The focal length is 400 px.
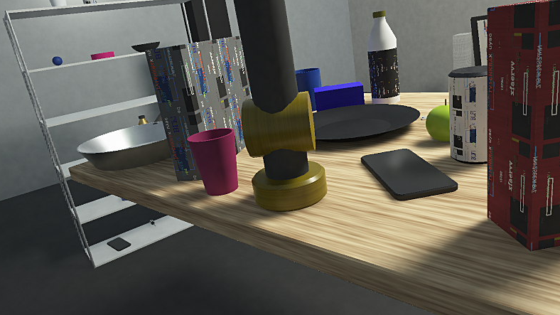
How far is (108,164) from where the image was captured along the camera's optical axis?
764 millimetres

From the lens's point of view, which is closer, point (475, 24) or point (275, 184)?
point (275, 184)

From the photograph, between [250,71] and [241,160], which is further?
[241,160]

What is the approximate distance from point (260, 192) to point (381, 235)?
0.519 feet

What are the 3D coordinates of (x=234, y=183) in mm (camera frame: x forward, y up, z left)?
(571, -37, 65)

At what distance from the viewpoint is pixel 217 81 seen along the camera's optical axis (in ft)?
2.24

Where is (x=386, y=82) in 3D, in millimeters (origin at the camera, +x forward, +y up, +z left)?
(942, 179, -255)

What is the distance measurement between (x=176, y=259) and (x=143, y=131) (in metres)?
1.01

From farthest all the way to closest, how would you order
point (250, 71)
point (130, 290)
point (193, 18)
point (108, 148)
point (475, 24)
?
point (193, 18) → point (130, 290) → point (108, 148) → point (475, 24) → point (250, 71)

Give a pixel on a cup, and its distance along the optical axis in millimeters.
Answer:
(216,159), 542 millimeters

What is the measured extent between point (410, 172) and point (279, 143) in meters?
0.18

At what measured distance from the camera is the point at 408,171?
517 millimetres

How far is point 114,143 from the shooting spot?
0.92 meters

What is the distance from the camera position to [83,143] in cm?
84.7

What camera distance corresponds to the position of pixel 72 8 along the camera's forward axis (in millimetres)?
1685

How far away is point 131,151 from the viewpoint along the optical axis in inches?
29.24

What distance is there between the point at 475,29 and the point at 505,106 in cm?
43.1

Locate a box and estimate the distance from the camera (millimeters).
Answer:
(339, 96), 901 millimeters

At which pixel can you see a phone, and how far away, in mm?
(407,175), 506 mm

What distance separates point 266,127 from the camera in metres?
0.46
